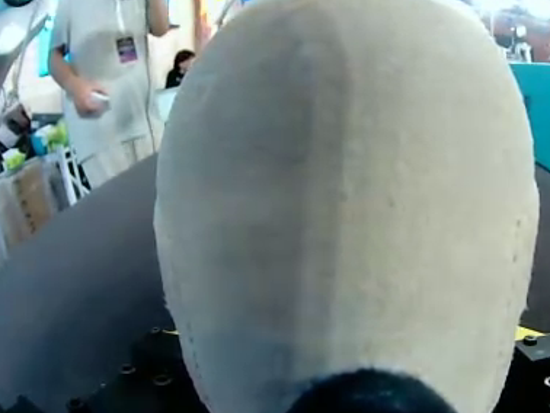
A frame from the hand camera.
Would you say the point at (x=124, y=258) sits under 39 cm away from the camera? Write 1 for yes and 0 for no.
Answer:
1
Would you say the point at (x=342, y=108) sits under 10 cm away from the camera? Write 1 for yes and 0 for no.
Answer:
1
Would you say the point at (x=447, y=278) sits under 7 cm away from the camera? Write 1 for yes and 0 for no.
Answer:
1
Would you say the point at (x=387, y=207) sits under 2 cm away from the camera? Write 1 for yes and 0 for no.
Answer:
0
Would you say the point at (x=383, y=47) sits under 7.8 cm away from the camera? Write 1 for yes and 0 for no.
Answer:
1
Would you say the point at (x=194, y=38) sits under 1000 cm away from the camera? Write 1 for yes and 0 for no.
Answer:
1
